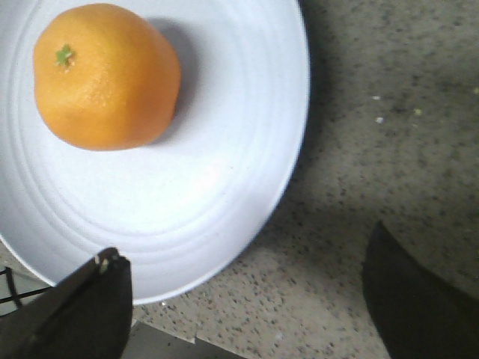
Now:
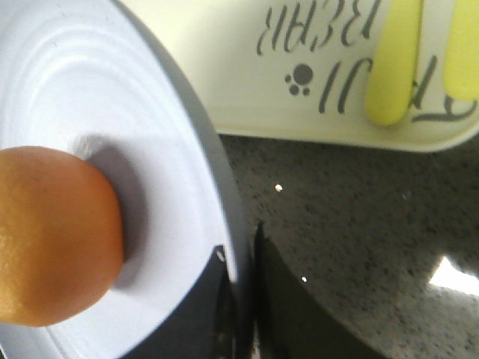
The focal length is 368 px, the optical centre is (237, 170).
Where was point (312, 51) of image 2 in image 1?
out of view
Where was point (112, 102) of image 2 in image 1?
out of view
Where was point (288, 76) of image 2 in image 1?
out of view
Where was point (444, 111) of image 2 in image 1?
out of view
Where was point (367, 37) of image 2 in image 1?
out of view
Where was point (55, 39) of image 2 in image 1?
out of view
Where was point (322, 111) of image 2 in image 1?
out of view
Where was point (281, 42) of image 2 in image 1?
out of view
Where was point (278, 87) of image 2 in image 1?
out of view
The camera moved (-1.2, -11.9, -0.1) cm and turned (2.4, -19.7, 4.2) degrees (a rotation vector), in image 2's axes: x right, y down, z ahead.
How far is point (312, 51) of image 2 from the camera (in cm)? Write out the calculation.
Match in image 1: out of view, so can't triangulate
Depth by eye: about 22.6 cm
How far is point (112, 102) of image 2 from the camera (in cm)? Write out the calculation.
Match in image 1: out of view, so can't triangulate
Depth by eye: about 15.0 cm
